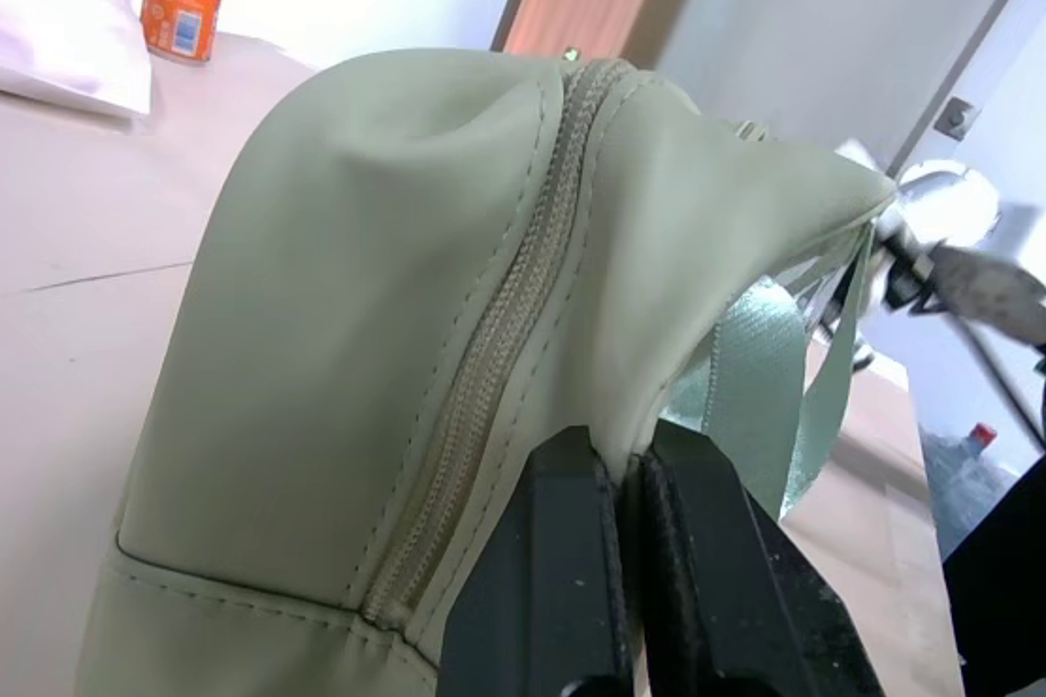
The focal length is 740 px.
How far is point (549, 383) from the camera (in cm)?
10.5
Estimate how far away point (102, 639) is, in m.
0.124
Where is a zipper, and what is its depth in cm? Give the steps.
Pixel: (443, 483)
Endpoints: (388, 626), (607, 60)
Apparent size = sqrt((607 - 388)^2 + (626 - 60)^2) = 607 px
Real size: about 9.5 cm
Depth = focal length * real size / apparent size = 740 * 9.5 / 607 = 11.6 cm
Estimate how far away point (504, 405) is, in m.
0.109
